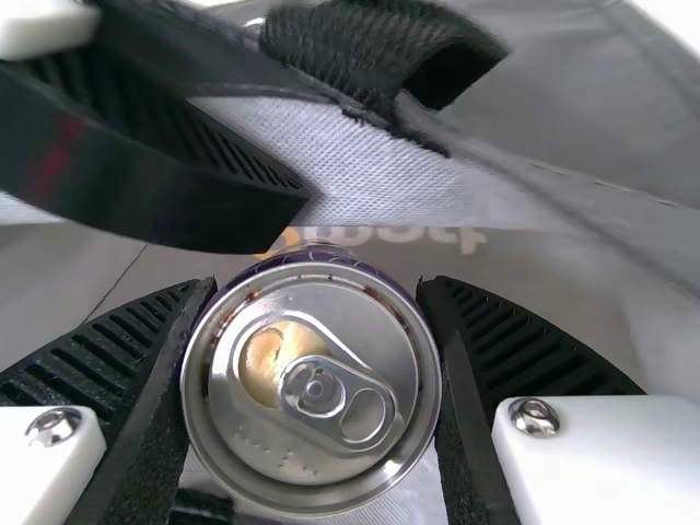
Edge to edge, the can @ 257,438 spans 5.5 centimeters.
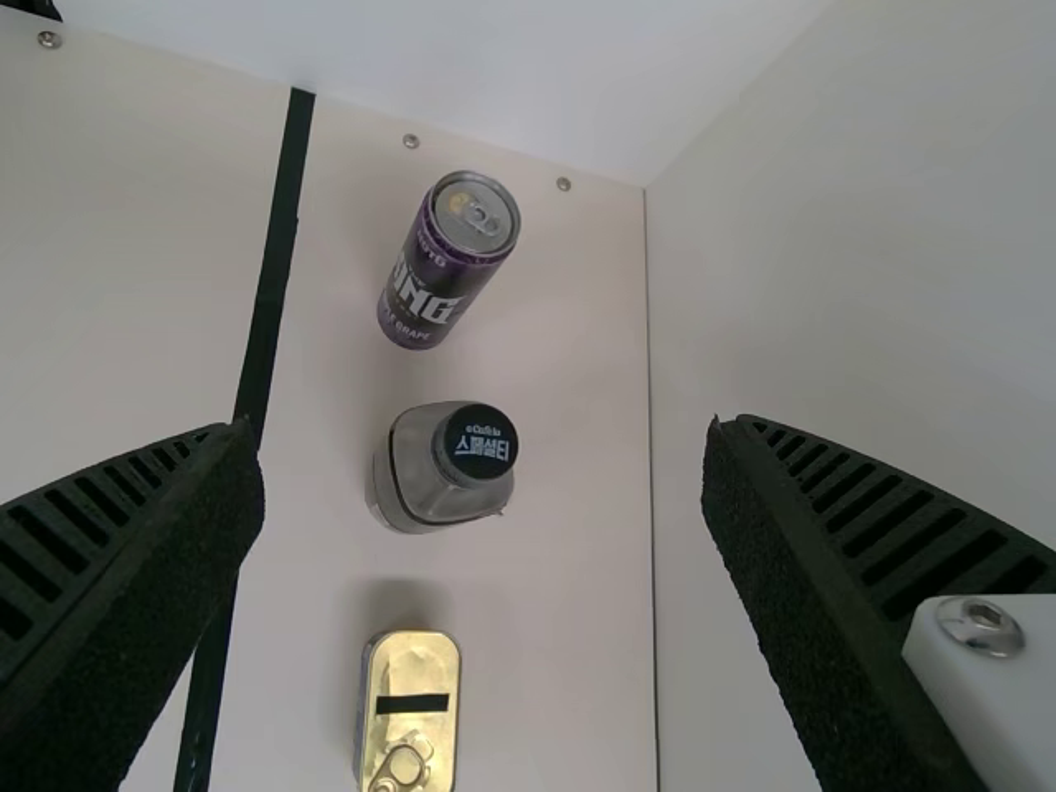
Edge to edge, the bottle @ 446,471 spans 6.6 centimeters.
